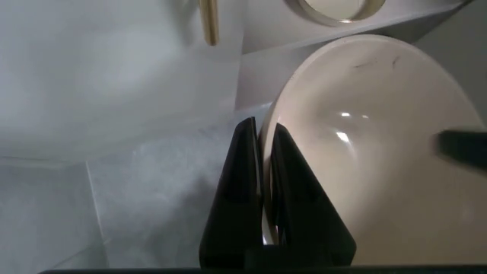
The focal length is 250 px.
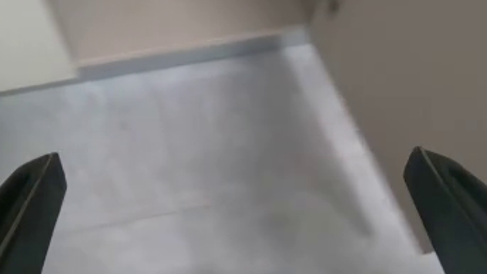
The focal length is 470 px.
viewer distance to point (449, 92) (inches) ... 20.6
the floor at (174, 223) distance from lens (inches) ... 30.2
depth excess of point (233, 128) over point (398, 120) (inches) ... 7.7
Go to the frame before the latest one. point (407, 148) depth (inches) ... 6.3
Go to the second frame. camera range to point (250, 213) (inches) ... 31.0
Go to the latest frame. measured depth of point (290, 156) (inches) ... 32.4
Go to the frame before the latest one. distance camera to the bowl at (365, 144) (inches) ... 6.6
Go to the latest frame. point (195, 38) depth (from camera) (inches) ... 30.3
